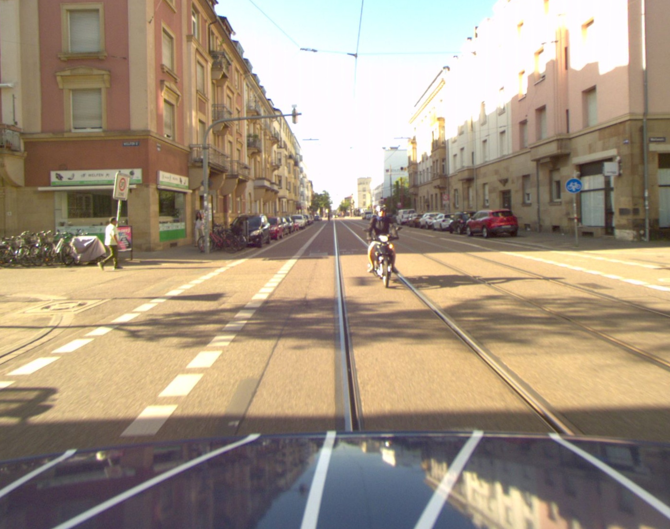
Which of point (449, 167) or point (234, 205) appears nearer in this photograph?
point (234, 205)

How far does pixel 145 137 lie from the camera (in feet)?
57.1

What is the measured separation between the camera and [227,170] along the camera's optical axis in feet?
84.4

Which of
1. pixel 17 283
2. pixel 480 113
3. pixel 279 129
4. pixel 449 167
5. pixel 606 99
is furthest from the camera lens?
pixel 279 129

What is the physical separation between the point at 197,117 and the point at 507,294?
2006 centimetres

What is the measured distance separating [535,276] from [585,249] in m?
7.75

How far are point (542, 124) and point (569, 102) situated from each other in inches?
102

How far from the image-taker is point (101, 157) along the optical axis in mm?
17566

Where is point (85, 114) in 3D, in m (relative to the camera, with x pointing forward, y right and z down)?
(17.54, -10.48, -6.34)

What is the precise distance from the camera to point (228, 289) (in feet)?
32.5

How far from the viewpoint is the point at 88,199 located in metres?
20.4

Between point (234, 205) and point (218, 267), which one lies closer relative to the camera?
point (218, 267)

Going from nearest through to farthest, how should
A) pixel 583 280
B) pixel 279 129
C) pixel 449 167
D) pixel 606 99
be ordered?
pixel 583 280
pixel 606 99
pixel 449 167
pixel 279 129

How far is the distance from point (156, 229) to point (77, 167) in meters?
4.04

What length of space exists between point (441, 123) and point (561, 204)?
83.4ft

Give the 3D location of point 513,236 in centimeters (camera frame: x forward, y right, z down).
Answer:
(2396, 986, -162)

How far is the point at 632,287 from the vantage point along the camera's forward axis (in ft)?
29.3

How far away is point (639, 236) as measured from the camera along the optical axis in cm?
1794

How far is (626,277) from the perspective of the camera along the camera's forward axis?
993 centimetres

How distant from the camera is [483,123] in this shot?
34.4 meters

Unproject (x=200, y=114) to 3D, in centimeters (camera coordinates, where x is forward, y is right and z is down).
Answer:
(2353, -757, -844)

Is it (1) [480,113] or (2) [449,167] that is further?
(2) [449,167]

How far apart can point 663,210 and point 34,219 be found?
26.3 metres
